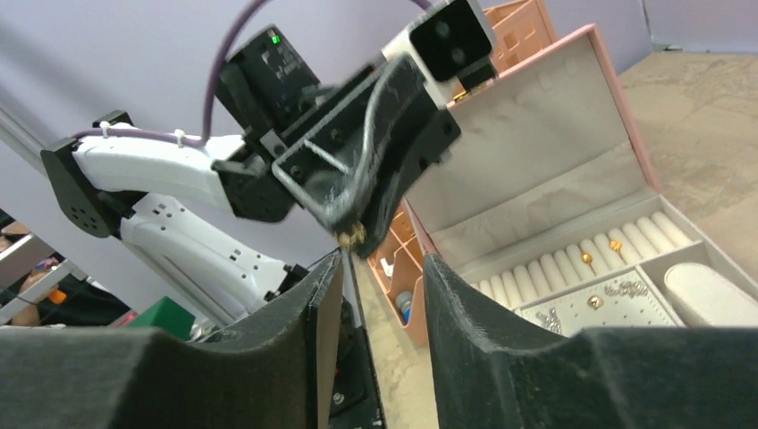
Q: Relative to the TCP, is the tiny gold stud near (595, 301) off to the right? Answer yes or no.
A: yes
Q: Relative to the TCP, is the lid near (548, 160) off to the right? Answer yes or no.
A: yes
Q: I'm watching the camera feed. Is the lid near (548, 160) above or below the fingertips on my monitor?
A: In the frame, the lid near (548, 160) is above the fingertips.
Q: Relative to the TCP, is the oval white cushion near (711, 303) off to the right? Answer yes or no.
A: yes
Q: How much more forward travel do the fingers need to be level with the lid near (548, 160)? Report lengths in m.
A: The remaining forward travel before the fingers are even with the lid near (548, 160) is 0.204m.
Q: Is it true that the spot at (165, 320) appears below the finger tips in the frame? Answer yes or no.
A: Yes.
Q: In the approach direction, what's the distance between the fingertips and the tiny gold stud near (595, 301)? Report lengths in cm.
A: Moving straight along its axis, the tool tip reaches the level of the tiny gold stud near (595, 301) after 6.6cm.
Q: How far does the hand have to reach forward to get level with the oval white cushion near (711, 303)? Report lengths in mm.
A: Counting only the direction the gripper points, the oval white cushion near (711, 303) is ahead of the jaw tips by 38mm.
